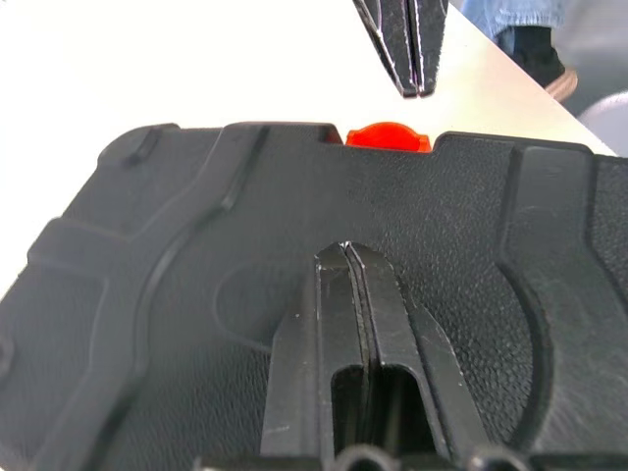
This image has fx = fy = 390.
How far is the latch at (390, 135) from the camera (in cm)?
15.8
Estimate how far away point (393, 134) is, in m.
0.157
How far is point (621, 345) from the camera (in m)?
0.089
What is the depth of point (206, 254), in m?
0.124
